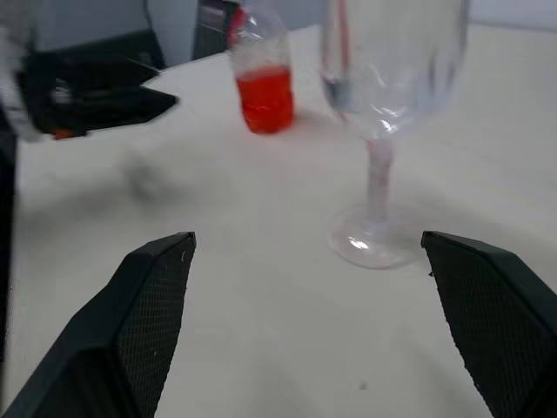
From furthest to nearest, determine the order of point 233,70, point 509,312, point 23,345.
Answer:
1. point 233,70
2. point 23,345
3. point 509,312

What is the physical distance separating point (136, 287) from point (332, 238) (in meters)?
0.22

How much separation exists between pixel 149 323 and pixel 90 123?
27.4 cm

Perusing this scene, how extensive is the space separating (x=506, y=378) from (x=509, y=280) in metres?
0.02

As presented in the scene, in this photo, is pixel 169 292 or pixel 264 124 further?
pixel 264 124

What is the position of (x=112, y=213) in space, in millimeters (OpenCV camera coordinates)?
(-160, 5, 339)

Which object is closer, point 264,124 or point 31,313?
point 31,313

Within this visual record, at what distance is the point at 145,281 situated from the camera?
67 millimetres

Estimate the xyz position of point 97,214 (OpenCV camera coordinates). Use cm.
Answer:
(-17.7, 0.6, 34.2)

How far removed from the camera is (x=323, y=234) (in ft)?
0.92

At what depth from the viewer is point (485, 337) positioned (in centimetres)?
7.4

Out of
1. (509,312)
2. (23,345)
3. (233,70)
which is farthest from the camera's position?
(233,70)

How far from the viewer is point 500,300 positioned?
68 mm

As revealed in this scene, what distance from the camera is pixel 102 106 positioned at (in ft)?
0.93

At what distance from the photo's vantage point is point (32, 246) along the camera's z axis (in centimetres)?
31.9

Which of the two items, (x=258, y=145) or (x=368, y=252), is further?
(x=258, y=145)

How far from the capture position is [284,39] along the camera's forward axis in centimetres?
38.9

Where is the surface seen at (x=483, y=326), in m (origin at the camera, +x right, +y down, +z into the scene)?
(0.046, 0.026, 0.074)

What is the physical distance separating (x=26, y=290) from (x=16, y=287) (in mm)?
12

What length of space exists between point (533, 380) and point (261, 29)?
0.38 metres

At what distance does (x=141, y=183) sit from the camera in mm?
376

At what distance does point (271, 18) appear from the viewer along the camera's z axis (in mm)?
367
